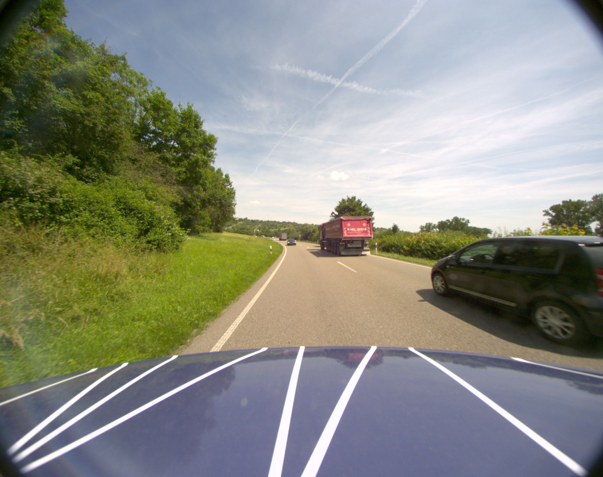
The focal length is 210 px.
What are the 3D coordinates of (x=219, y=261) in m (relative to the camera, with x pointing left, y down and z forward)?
(4.80, 1.20, 12.18)

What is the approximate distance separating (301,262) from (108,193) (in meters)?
10.7

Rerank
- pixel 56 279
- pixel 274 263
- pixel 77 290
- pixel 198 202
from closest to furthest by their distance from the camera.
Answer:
pixel 56 279 → pixel 77 290 → pixel 274 263 → pixel 198 202

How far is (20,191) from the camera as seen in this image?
198 inches

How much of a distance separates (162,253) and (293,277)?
20.6ft

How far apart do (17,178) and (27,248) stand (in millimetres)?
1596

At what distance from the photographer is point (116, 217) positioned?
24.0ft

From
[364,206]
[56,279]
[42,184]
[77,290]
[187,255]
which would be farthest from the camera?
[364,206]

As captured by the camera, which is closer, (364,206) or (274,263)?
(274,263)

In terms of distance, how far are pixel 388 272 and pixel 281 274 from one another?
16.1ft

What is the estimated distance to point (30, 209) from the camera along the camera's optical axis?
5067 millimetres

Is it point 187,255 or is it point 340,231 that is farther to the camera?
point 340,231

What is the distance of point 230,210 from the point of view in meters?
27.1

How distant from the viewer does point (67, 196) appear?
19.2 ft

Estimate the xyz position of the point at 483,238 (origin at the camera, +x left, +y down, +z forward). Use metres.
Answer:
(-9.01, -0.14, 10.57)

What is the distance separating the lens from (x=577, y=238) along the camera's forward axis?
23.3ft

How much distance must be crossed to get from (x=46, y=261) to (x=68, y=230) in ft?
4.00

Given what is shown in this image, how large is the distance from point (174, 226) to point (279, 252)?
40.4 ft

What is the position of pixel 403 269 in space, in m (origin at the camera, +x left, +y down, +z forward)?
(-4.95, 1.40, 10.43)

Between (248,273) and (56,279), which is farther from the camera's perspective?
(248,273)

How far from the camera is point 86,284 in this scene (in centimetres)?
471

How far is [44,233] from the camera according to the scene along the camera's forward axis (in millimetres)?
5134

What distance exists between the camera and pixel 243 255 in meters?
16.3
